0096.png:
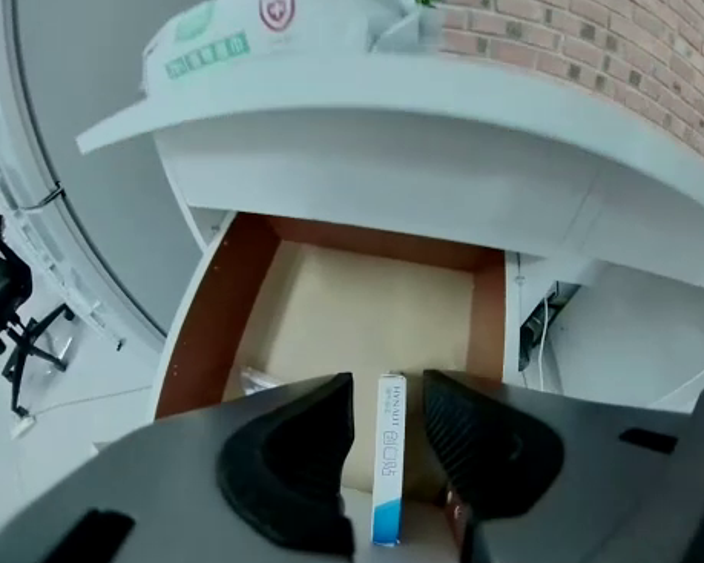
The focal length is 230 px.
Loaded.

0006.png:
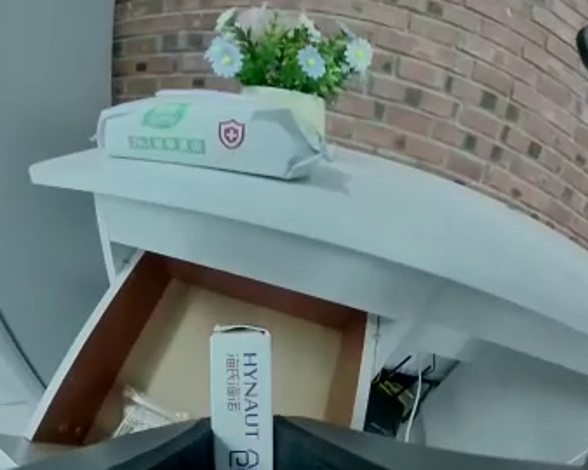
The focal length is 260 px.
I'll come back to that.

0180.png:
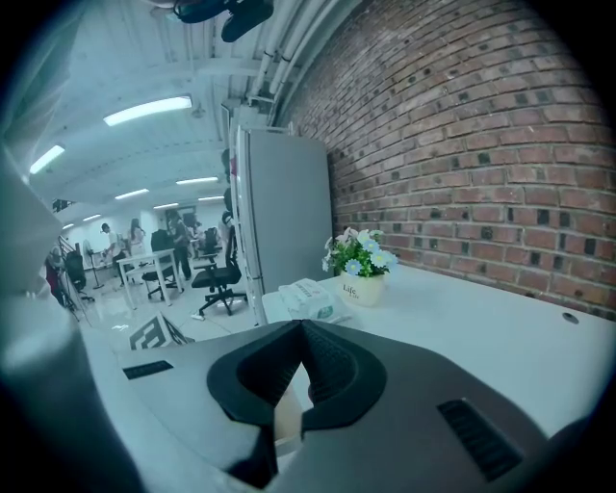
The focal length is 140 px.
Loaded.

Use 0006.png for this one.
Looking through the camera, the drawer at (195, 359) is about 30 cm away.
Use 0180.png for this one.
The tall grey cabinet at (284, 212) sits 78 cm from the camera.
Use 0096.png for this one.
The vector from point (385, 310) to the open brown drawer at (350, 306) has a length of 4 cm.
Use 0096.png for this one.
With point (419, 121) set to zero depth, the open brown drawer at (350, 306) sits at 20 cm.
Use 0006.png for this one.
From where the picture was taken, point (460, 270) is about 14 cm away.
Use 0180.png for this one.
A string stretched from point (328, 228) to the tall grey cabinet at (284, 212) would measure 31 cm.
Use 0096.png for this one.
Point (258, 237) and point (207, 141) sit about 16 cm from each other.
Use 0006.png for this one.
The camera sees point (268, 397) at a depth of 8 cm.
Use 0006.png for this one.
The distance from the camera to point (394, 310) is 23 cm.
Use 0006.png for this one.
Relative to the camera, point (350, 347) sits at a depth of 30 cm.
